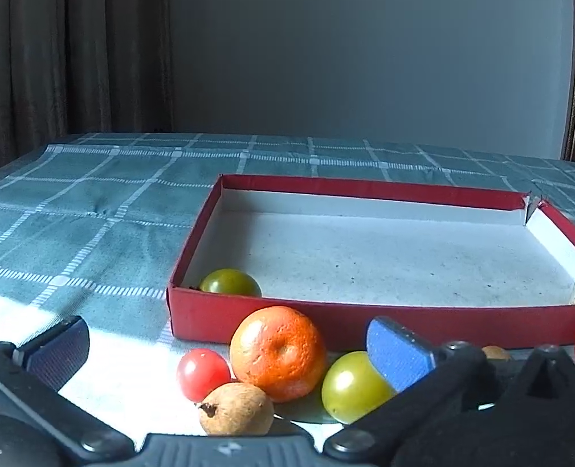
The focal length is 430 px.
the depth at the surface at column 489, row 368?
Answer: 3.7 in.
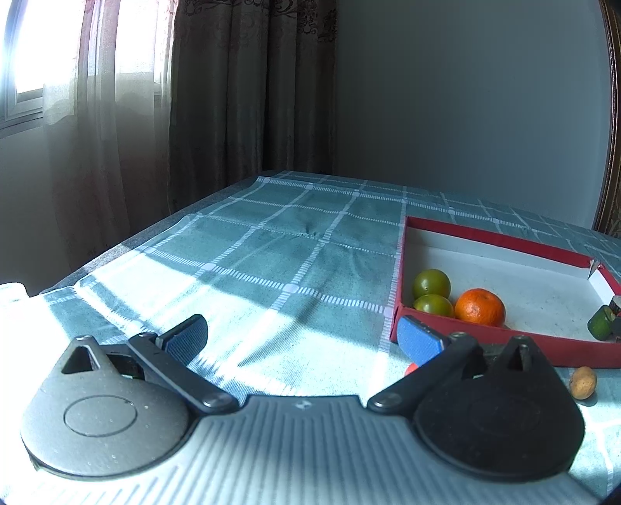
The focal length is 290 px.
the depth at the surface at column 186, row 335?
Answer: 4.3 in.
